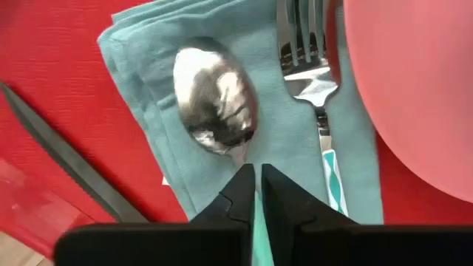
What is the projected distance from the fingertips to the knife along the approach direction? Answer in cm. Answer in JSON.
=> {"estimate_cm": 3}
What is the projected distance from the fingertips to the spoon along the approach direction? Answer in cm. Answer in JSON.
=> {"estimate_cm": 2}
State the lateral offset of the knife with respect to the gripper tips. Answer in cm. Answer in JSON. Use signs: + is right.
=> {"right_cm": -11}
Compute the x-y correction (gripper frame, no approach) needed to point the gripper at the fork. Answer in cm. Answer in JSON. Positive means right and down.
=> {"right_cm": 2, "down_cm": -6}
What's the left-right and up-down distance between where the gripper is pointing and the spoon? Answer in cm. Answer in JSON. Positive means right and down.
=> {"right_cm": -2, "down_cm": -3}
